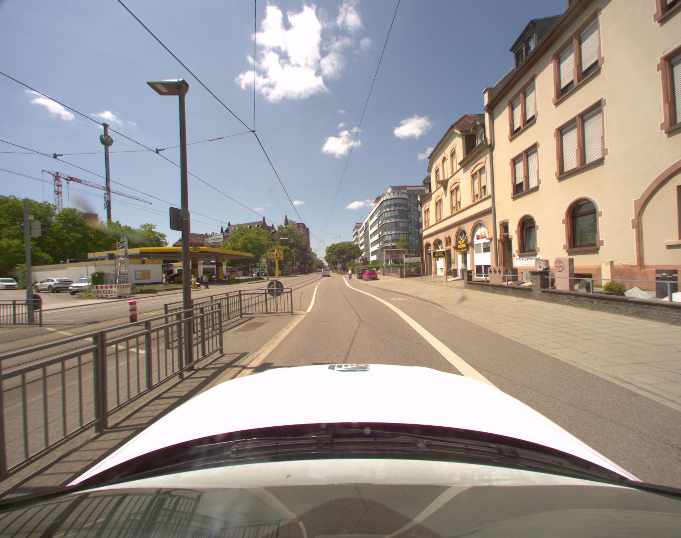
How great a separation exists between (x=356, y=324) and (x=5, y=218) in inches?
3345

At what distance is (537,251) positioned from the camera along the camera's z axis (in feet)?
42.5

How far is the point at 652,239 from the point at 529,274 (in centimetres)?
341

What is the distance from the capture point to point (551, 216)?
1202 centimetres

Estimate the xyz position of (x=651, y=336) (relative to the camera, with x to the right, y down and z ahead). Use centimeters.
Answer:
(559, 124, 465)

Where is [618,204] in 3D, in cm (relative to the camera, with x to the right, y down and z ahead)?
(969, -221, 905)

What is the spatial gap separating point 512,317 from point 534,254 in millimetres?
8269

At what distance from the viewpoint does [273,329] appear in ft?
21.1

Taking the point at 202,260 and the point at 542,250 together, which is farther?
the point at 202,260

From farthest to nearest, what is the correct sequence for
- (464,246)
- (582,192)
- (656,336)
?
(464,246) > (582,192) > (656,336)

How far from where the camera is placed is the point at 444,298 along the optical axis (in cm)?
1141

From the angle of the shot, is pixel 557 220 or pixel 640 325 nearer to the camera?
pixel 640 325

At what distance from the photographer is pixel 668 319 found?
17.4ft

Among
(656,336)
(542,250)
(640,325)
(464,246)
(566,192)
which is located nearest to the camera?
(656,336)

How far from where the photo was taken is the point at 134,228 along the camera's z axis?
72042mm

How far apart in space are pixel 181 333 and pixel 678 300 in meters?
9.91

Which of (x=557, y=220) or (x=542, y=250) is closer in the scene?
(x=557, y=220)

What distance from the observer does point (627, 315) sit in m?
6.01

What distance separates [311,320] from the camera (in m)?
7.52

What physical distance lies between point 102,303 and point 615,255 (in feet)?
88.2

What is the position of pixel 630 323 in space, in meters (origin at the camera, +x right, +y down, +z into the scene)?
(6.15, 1.19, 5.49)

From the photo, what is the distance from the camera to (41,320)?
32.1ft

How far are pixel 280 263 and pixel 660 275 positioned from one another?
75828mm
